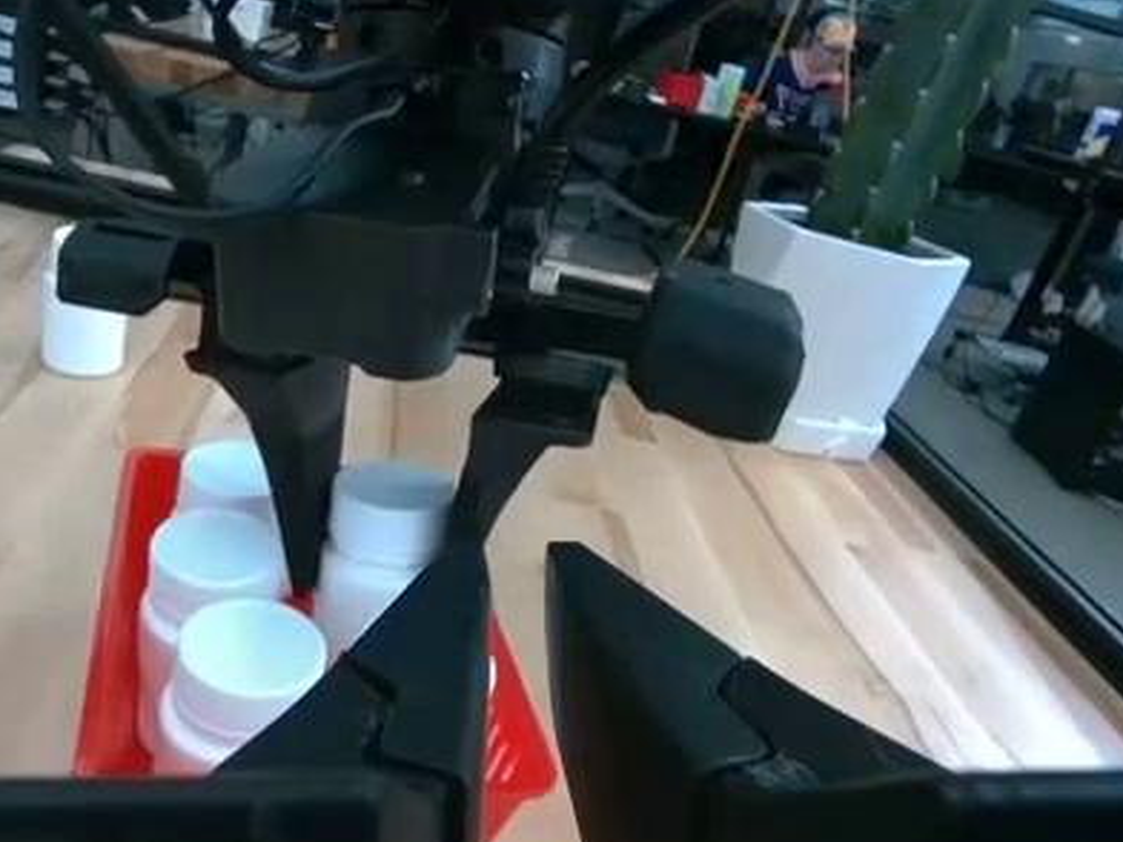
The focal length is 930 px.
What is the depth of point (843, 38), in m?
3.429
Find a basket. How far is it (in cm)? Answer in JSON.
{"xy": [104, 740], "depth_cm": 22.3}
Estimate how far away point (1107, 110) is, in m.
3.477
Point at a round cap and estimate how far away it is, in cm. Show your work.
Position in the image: (253, 642)
Edge pixels: (187, 716), (292, 610)
Span in the image = sqrt((292 - 187)^2 + (716 - 610)^2) = 149 px
Real span: about 3.6 cm
Depth = focal length * real span / span in the image = 930 * 3.6 / 149 = 22.5 cm
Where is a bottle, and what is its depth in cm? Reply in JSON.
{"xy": [391, 496], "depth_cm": 26.0}
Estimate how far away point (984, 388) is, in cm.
356.7
